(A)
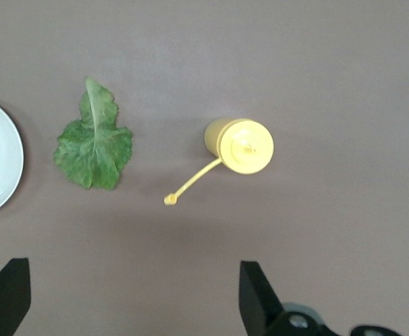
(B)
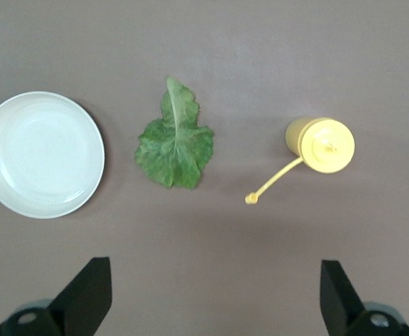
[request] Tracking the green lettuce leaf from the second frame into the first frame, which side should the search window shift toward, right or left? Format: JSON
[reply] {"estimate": "left"}
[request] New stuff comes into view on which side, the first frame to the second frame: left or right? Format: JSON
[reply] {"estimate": "left"}
